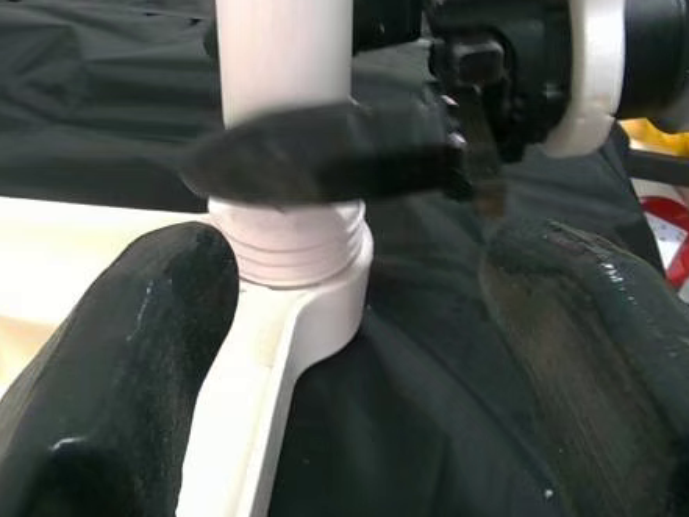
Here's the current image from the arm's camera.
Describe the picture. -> Black gripper fingers are near a white upright cylinder with a ridged base in a ring-shaped white part, with another black mechanical device and dark sheeting behind.
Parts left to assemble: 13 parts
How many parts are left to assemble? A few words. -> 13 parts
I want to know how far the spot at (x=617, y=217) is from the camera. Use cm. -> 31.5
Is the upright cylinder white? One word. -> Yes
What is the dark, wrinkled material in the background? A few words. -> Black sheeting
